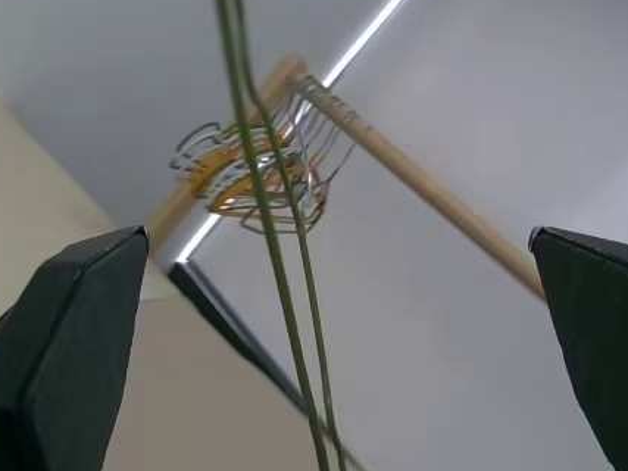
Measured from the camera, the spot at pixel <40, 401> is 0.062 m away.
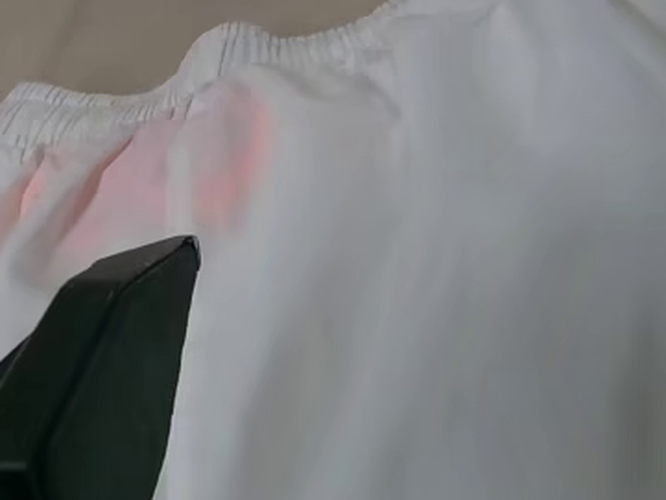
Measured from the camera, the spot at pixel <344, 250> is 0.177 m away.
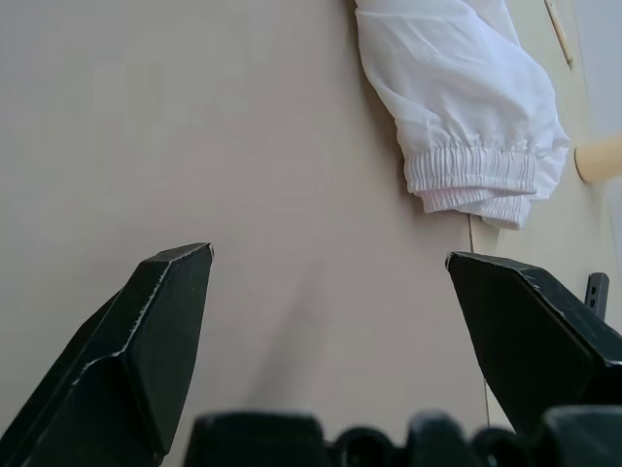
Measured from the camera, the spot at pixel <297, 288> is 0.173 m away.
